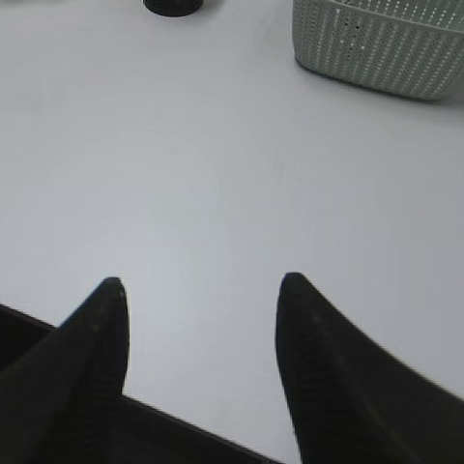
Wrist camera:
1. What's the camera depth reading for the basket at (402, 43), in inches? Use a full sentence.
The distance from the camera to the basket is 17.1 in.
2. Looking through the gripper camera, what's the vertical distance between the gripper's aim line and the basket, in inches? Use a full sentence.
In the gripper frame, the basket's up/down displacement from the approach line is 1.3 in up.
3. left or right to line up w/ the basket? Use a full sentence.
Compared with the jaws, the basket is off to the right.
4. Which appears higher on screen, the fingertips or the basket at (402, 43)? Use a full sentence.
The basket at (402, 43) is higher in the picture.
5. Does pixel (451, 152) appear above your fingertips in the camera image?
Yes.
